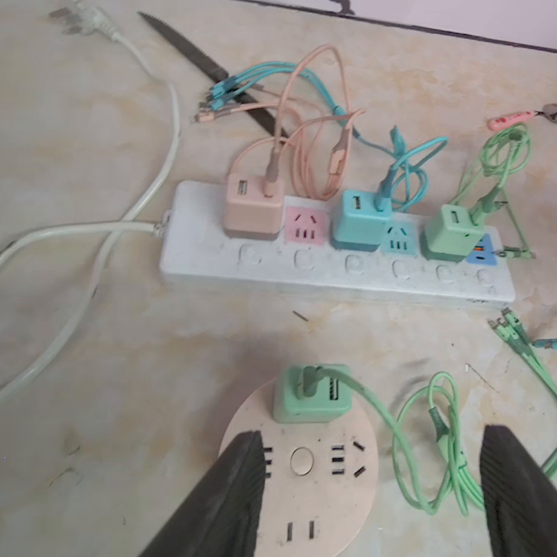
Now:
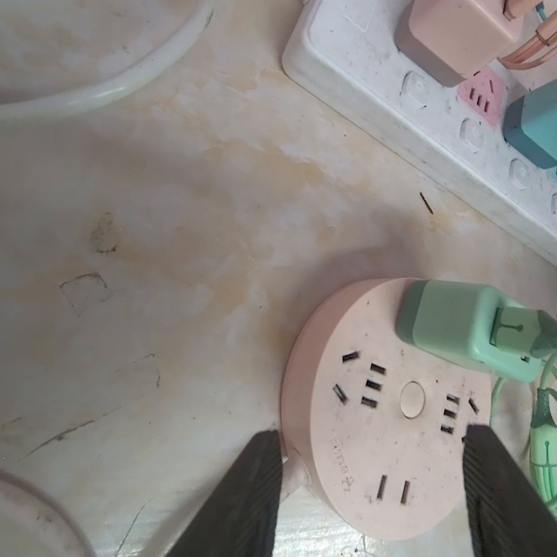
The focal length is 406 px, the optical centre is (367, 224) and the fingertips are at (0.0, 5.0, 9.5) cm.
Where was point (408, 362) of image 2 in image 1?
[290, 436]
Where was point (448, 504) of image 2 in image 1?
[355, 527]
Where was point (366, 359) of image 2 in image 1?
[255, 447]
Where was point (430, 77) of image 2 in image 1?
[258, 241]
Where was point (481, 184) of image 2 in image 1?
[326, 287]
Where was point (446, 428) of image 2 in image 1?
[337, 471]
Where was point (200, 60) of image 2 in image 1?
[109, 308]
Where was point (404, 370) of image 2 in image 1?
[288, 442]
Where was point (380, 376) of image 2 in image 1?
[269, 454]
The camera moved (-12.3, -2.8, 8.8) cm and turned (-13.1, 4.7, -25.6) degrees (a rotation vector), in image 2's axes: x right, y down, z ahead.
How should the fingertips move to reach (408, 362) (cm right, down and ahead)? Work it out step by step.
Match in image 1: (290, 436)
Lens distortion: small
Without the rotation = (290, 436) rotated by (13.1, -4.7, 25.6) degrees = (202, 279)
Disparity in x = 202 - 408 = -206 px
Pixels from centre = 202 - 367 = -165 px
Depth = (focal length * move right - pixels from centre * move ahead) / disparity = (406 * (-12.3) - (-165) * 8.8) / (-206) = (-4993.8 - (-1452)) / (-206) = -3541.8 / (-206) = 17.2 cm
Right of the camera ≈ 1.7 cm
Down from the camera ≈ 5.5 cm
From the fingertips = (right, down, depth) - fingertips = (1.7, 5.5, 17.2) - (0.0, 5.0, 9.5) = (1.7, 0.5, 7.7) cm
Would the fingertips close on that exact spot? no
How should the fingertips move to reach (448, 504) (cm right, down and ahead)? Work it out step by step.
Match in image 1: (355, 527)
Lens distortion: small
Without the rotation = (355, 527) rotated by (13.1, -4.7, 25.6) degrees = (228, 371)
Disparity in x = 228 - 448 = -220 px
Pixels from centre = 228 - 367 = -139 px
Depth = (focal length * move right - pixels from centre * move ahead) / disparity = (406 * (-12.3) - (-139) * 8.8) / (-220) = (-4993.8 - (-1223.2)) / (-220) = -3770.6 / (-220) = 17.1 cm
Right of the camera ≈ 3.4 cm
Down from the camera ≈ 11.0 cm
From the fingertips = (right, down, depth) - fingertips = (3.4, 11.0, 17.1) - (0.0, 5.0, 9.5) = (3.4, 6.0, 7.6) cm
Would the fingertips close on that exact spot? no
